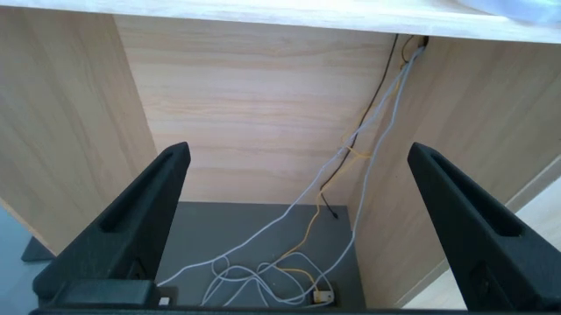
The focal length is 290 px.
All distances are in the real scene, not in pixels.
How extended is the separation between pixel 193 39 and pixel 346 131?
1.668 ft

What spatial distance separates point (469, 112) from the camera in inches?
20.58

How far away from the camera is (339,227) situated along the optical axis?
1116 millimetres

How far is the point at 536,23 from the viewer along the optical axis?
224 mm

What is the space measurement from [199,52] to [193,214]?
63.3 centimetres

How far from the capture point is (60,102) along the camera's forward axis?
0.50m

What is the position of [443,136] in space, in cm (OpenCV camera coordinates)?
(33.7, -6.4, 59.4)

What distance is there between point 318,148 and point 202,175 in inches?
16.72

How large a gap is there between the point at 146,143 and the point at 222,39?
0.39 metres

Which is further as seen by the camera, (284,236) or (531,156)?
(284,236)

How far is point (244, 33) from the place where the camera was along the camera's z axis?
675mm

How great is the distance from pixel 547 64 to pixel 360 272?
2.670ft

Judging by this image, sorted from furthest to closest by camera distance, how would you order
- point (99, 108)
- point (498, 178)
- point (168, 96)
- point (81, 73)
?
point (168, 96), point (99, 108), point (81, 73), point (498, 178)

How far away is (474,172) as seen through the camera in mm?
511

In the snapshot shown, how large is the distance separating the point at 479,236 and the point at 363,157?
0.91 meters

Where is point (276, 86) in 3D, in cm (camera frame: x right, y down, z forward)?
(-1.1, -21.8, 77.9)

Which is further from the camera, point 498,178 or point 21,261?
point 21,261

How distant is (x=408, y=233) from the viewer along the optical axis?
720mm

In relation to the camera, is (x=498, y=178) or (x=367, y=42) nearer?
(x=498, y=178)

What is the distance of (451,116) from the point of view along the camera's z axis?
569 mm

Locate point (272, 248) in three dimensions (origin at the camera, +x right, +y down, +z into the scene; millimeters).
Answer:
(-31, 299, 1052)

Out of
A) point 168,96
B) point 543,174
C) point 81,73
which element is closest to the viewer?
point 543,174

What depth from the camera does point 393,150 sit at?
80.0 centimetres
